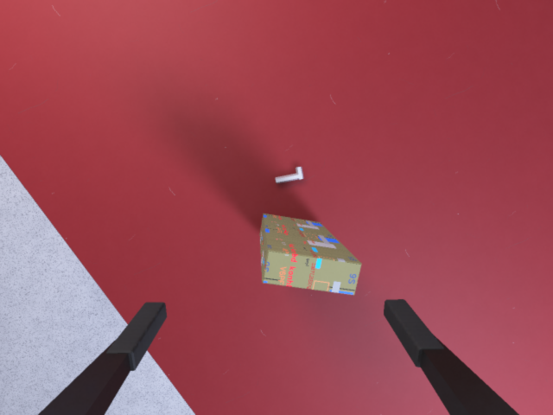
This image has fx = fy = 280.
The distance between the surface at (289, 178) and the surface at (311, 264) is 15.0 centimetres.
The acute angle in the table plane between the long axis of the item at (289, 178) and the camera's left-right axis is 11°.
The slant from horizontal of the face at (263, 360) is 0°.
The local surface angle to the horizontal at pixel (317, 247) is 90°.
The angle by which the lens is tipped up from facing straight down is 11°.
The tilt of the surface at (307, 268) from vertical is 90°.
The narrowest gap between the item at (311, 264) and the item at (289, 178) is 4.0 centimetres.
